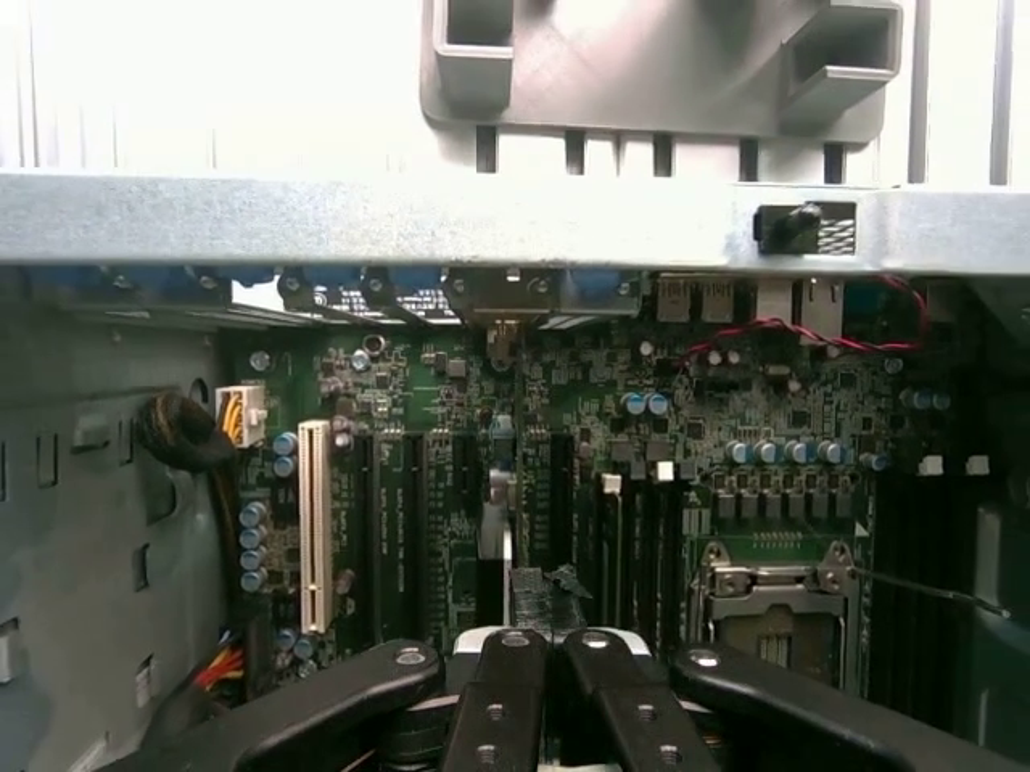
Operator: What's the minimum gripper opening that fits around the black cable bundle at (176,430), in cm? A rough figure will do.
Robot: approximately 3 cm
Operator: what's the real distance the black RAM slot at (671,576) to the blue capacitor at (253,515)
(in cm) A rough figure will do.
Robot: approximately 18 cm
